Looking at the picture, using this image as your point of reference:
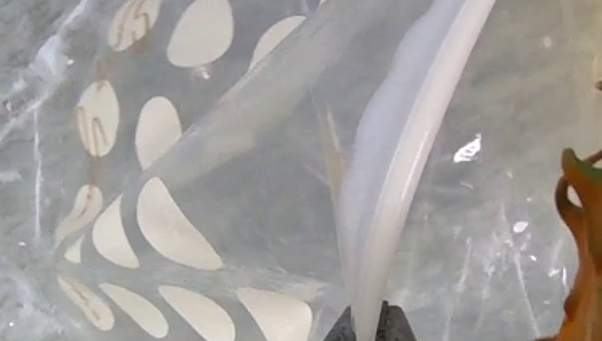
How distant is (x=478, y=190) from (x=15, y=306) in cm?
22.6

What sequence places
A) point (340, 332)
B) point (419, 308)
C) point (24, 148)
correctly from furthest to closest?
1. point (419, 308)
2. point (24, 148)
3. point (340, 332)

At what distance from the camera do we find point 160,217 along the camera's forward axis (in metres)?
0.343

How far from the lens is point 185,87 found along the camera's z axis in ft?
1.122

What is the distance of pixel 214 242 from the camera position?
0.344 metres

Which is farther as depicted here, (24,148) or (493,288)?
(493,288)

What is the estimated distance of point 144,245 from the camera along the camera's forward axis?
1.122 feet

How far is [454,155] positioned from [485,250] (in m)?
0.053

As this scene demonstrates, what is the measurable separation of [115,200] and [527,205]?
20.3cm

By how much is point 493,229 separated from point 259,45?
147 millimetres

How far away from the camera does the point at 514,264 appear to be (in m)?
0.353

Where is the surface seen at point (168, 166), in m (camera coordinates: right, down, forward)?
(-0.061, -0.001, 0.344)

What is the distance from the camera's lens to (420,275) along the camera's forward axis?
0.349 m

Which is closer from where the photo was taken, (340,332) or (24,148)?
(340,332)

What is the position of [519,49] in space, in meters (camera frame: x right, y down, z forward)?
(0.109, -0.061, 0.342)

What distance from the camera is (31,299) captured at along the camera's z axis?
334 mm

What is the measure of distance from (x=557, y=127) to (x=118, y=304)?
234 mm

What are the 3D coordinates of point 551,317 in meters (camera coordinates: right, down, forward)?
(0.136, 0.080, 0.358)

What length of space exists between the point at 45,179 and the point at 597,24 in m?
0.276

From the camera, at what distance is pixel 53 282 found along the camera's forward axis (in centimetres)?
33.4

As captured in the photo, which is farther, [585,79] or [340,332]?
[585,79]

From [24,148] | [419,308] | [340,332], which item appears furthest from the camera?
[419,308]

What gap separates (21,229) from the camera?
330 mm
